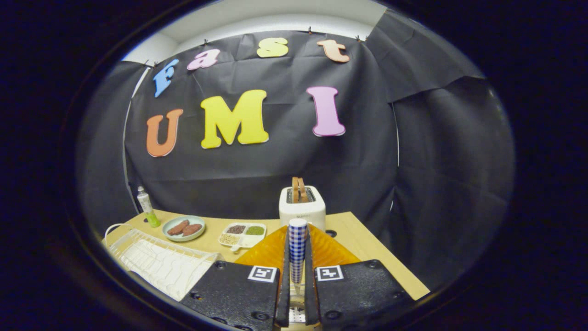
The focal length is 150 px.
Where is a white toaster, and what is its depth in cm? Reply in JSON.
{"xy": [307, 210], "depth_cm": 34.9}
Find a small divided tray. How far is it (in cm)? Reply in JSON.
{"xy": [237, 240], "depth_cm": 41.2}
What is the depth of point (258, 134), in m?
0.651
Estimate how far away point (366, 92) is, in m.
0.681
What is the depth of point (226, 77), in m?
0.576
